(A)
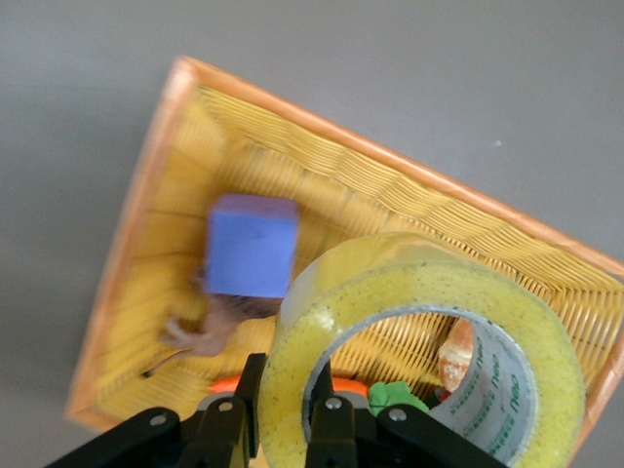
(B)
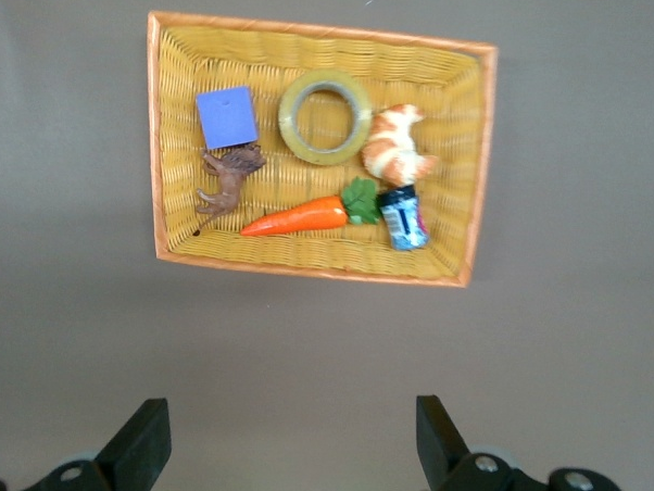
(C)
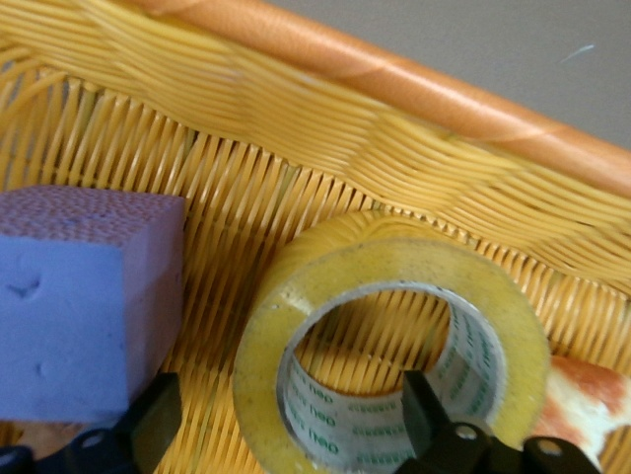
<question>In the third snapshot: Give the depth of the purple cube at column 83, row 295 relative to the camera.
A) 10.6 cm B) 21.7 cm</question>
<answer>A</answer>
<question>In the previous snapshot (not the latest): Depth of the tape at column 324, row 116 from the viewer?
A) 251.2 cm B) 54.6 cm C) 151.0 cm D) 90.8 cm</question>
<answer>B</answer>
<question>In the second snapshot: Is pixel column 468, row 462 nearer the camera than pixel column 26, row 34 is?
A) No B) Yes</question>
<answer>B</answer>
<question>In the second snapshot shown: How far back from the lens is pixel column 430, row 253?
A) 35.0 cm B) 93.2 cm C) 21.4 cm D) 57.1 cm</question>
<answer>D</answer>
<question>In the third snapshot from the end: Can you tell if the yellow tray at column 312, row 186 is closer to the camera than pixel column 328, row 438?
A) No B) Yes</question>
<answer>A</answer>
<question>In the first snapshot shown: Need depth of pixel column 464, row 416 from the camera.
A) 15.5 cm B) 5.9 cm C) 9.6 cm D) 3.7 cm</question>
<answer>A</answer>
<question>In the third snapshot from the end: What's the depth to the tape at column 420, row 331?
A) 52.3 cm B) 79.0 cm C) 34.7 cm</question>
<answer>C</answer>
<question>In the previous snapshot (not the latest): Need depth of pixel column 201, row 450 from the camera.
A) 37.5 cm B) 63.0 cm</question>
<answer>B</answer>
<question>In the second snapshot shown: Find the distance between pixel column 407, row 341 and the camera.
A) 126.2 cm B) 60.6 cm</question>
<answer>B</answer>
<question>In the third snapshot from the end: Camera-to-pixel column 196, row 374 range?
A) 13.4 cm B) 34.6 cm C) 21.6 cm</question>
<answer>B</answer>
